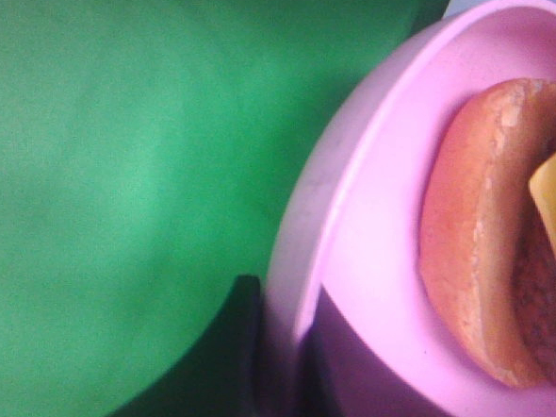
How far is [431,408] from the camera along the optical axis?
0.07 m

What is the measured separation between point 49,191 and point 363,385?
13.5 cm

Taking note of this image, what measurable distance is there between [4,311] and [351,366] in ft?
0.46

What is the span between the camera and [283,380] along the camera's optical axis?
0.294 ft

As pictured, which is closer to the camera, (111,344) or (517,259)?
(517,259)

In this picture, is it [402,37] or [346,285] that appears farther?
[402,37]

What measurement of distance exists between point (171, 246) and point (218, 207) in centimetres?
2.5

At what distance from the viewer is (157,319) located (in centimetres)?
19.8

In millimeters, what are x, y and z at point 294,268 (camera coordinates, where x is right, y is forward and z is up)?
(3, 95, -12)

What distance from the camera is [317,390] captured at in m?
0.08

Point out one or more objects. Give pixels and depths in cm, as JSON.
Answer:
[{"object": "plate", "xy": [379, 215], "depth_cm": 14.4}]

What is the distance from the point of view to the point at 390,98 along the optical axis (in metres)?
0.10

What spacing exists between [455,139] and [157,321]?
135 millimetres

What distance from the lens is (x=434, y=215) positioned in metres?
0.15

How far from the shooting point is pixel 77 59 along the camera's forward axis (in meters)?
0.16

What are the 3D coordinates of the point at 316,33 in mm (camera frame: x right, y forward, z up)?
(17, 211, 79)

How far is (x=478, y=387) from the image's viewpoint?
17.3 centimetres

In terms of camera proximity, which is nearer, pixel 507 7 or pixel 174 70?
pixel 507 7
